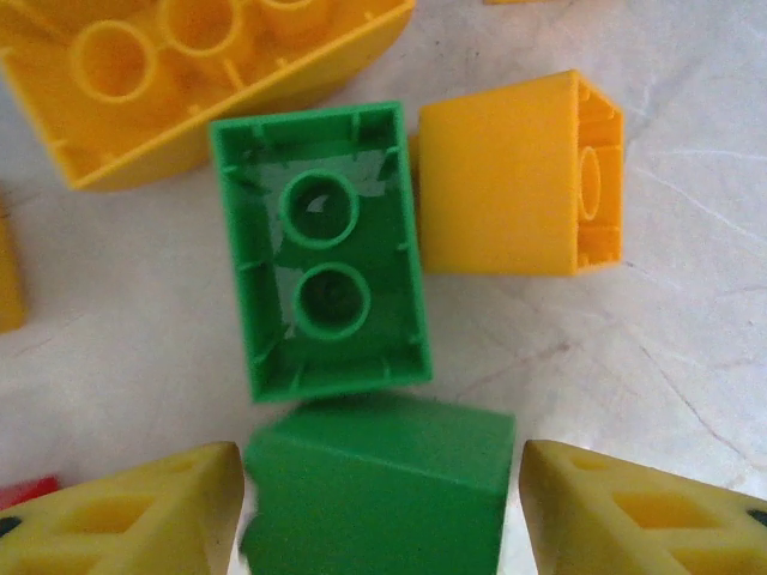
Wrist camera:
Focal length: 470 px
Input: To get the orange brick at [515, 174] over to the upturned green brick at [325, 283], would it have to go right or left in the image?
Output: left
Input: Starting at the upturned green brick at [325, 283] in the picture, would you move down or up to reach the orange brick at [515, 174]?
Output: up
